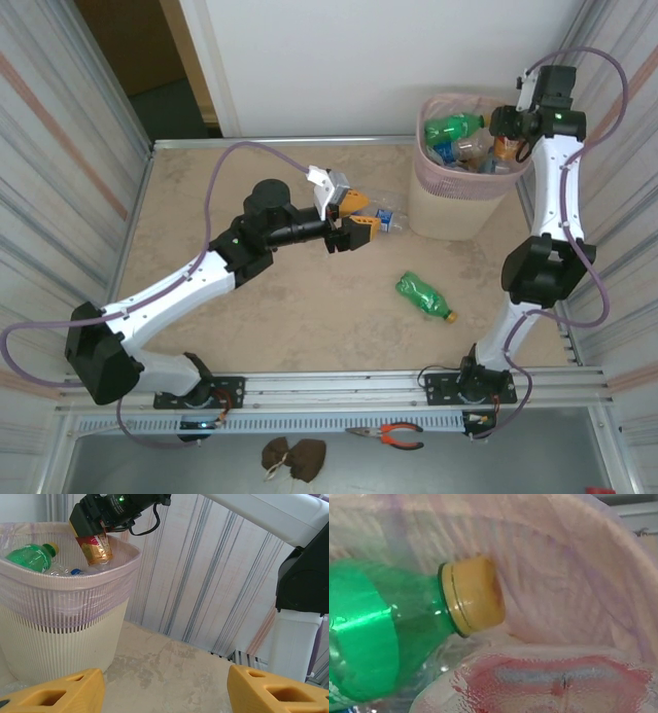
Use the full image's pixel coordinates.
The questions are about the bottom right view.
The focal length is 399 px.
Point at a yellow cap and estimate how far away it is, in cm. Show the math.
Position in the image: (474, 595)
Edges: (464, 561), (482, 629)
Apparent size = √((482 - 464)² + (629 - 561)²) = 70 px
Physical size ≈ 2.8 cm
Depth = focal length · physical size / apparent size = 399 · 2.8 / 70 = 16.0 cm
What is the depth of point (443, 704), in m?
0.068
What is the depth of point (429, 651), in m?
0.162
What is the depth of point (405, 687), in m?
0.169
